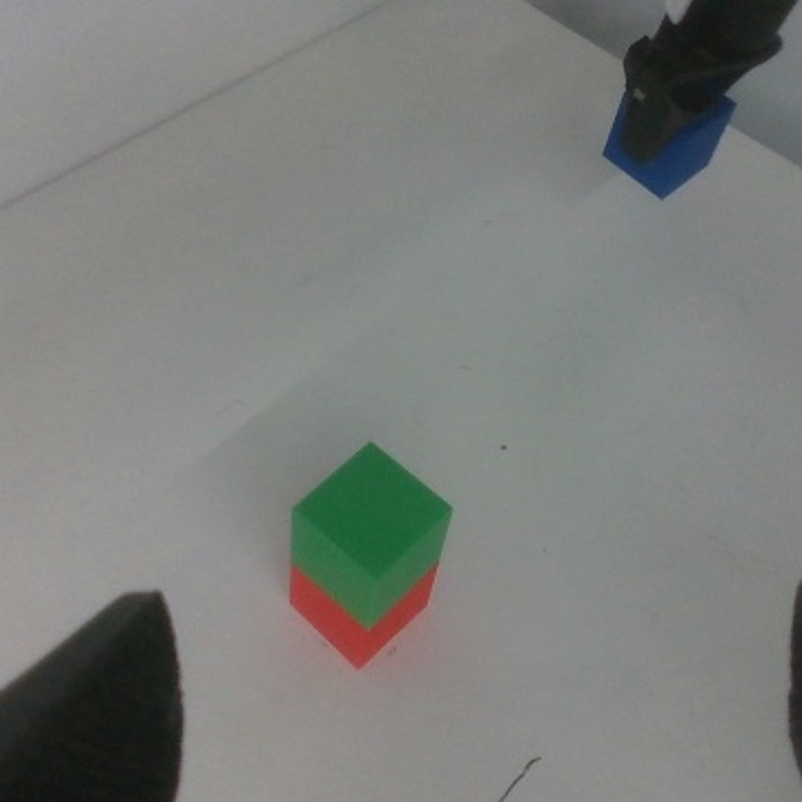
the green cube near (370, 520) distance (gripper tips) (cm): 30.4
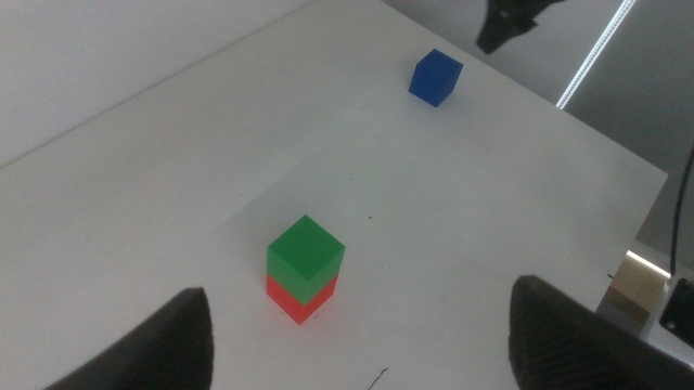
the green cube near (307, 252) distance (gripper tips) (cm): 30.3
